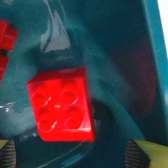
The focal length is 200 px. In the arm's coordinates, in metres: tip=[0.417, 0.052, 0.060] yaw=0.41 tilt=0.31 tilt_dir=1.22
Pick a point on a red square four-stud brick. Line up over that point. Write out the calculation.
Red square four-stud brick: pixel (62, 111)
Going straight down, the gripper lands at: (62, 128)
Offset right in the image ≈ 0.000 m
Offset up in the image ≈ 0.010 m
Image right, in the arm's axes = (cos(yaw), sin(yaw)) = (cos(0.41), sin(0.41)) = (0.917, 0.399)
Image up, in the arm's axes = (-sin(yaw), cos(yaw)) = (-0.399, 0.917)
Move = offset right · image right + offset up · image up = 0.000 · (0.917, 0.399) + 0.010 · (-0.399, 0.917) = (-0.004, 0.009) m
New position = tip + move = (0.417, 0.052) + (-0.004, 0.009) = (0.413, 0.061) m
Distance to move = √((-0.004)² + 0.009²) = 0.010 m
Lined up to begin with (within 0.02 m)? 0.010 < 0.02, so yes
